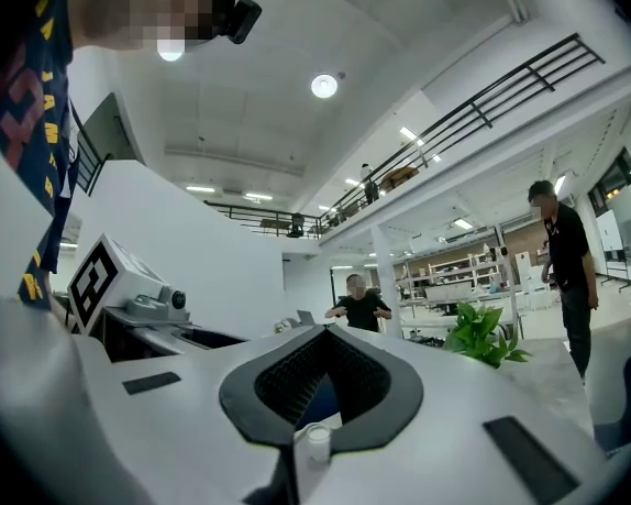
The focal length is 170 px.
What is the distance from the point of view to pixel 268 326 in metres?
2.88

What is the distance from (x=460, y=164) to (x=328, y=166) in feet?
13.88

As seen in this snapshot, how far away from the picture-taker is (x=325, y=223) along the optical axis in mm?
5854

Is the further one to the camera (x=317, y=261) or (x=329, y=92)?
(x=317, y=261)

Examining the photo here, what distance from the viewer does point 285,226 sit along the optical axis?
17.927 feet

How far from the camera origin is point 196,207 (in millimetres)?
2562

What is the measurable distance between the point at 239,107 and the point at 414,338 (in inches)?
283.23

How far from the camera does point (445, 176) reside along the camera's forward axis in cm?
198.6

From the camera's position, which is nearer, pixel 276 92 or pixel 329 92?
pixel 329 92

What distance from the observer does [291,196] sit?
8217 mm

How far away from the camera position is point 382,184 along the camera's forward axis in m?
3.52

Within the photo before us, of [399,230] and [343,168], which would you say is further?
[343,168]

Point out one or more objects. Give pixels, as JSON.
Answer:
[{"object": "cup", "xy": [318, 442]}]

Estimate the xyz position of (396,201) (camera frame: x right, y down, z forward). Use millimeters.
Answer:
(1524, -951, 2851)

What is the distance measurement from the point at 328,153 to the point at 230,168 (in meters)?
3.92

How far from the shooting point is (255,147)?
526.4 centimetres

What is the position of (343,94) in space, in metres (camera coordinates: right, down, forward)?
(0.745, -4.522, 3.566)

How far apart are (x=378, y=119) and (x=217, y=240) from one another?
442.3cm
